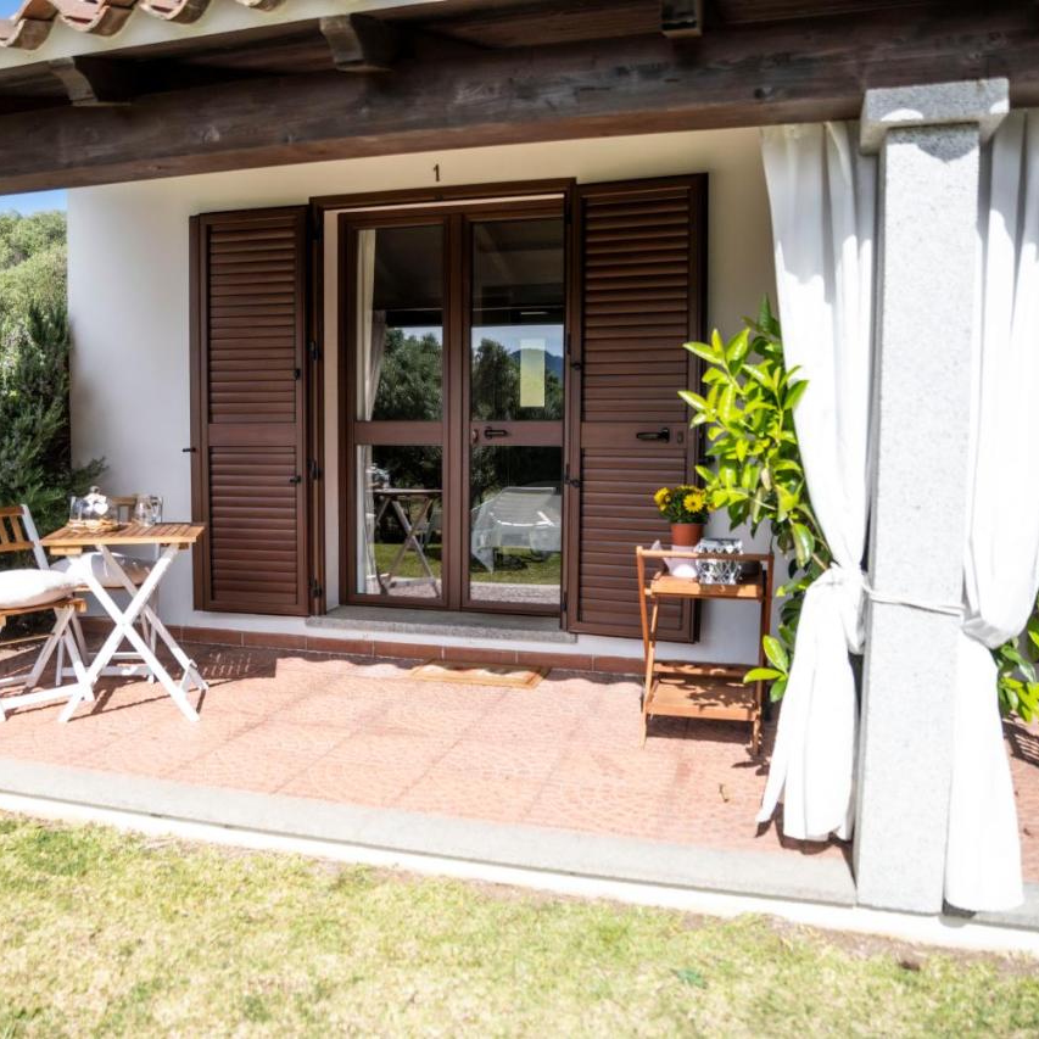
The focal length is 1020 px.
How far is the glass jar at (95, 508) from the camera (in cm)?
480.5
